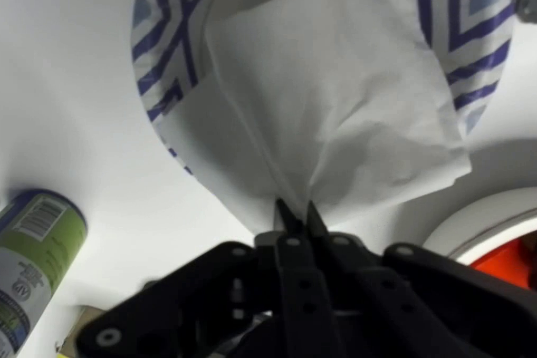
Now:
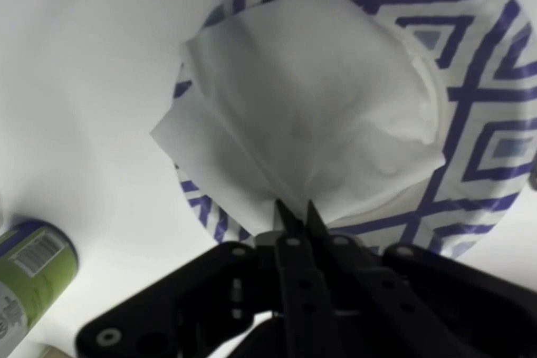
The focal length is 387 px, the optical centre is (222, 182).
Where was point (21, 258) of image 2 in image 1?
[25, 225]
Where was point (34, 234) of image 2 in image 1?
[32, 202]
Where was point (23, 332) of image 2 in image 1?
[49, 292]
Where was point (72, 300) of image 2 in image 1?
[89, 259]
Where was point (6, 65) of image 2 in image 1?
out of view
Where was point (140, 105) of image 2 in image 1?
[98, 42]
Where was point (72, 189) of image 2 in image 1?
[57, 149]
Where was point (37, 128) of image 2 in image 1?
[2, 94]
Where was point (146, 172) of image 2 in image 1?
[125, 113]
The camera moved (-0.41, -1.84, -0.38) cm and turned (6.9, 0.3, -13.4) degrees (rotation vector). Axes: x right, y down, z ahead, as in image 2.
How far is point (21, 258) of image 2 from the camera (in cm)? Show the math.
Same point in image 1: (25, 225)
Lens distortion: small
With the camera's turn undone = (25, 225) rotated by (-6.9, -0.3, 13.4) degrees = (10, 224)
Parallax in y = 224 - 258 = -34 px
Pixels from centre = 224 - 182 = 42 px
Depth = (focal length * move down - pixels from centre * move ahead) / parallax = (387 * (-1.84) - 42 * (-0.38)) / (-34) = (-712.08 - (-15.96)) / (-34) = -696.12 / (-34) = 20.5 cm
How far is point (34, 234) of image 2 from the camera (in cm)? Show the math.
Same point in image 1: (32, 202)
Lens distortion: small
With the camera's turn undone = (32, 202) rotated by (-6.9, -0.3, 13.4) degrees = (23, 203)
Parallax in y = 203 - 234 = -31 px
Pixels from centre = 203 - 182 = 21 px
Depth = (focal length * move down - pixels from centre * move ahead) / parallax = (387 * (-1.84) - 21 * (-0.38)) / (-31) = (-712.08 - (-7.98)) / (-31) = -704.1 / (-31) = 22.7 cm
